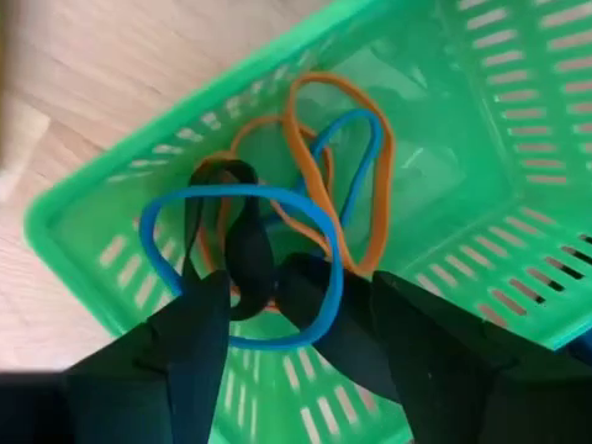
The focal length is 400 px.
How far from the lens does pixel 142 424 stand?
48mm

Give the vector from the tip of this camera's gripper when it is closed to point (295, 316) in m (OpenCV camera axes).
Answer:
(-0.003, 0.013, 0.023)

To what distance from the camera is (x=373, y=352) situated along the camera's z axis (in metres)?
0.11

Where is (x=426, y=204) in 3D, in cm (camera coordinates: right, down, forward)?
(5.2, -0.7, 16.4)

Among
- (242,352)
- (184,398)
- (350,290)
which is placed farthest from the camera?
(242,352)

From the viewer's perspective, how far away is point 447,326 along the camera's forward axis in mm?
76

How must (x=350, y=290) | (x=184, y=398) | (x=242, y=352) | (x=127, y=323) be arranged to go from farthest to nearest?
1. (x=242, y=352)
2. (x=350, y=290)
3. (x=127, y=323)
4. (x=184, y=398)

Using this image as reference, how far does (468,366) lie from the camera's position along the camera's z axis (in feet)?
0.22

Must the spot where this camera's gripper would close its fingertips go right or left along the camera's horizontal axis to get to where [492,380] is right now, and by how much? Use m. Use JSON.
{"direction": "right", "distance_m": 0.027}

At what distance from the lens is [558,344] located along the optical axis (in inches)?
4.77

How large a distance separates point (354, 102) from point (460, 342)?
0.322 ft

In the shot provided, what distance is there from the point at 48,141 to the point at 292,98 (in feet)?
0.28

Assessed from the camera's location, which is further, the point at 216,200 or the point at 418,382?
the point at 216,200

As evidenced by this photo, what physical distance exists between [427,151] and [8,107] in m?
0.15

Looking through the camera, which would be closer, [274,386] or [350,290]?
[350,290]

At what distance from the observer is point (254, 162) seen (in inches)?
5.62

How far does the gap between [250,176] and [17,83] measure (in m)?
0.08

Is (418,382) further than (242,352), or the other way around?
(242,352)

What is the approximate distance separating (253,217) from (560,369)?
0.09 metres

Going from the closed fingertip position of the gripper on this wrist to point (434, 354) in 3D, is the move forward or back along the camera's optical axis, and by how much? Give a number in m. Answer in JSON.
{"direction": "back", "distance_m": 0.032}

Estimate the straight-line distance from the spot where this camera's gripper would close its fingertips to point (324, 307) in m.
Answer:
0.01

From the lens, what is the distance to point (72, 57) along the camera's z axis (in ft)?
0.41

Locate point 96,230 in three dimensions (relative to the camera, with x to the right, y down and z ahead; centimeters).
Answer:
(-5.1, 0.2, 9.9)

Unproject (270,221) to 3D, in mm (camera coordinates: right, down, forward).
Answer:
(-9, 0, 143)

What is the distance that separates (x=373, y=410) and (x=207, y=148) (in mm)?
101

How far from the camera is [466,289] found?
0.491ft

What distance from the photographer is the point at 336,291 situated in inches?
4.61
